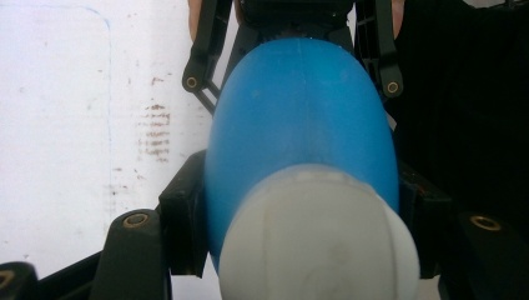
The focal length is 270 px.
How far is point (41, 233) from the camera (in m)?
0.36
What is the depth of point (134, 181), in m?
0.35
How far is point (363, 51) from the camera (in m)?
0.14
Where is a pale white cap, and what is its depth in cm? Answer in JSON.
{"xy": [318, 241], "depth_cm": 4.5}
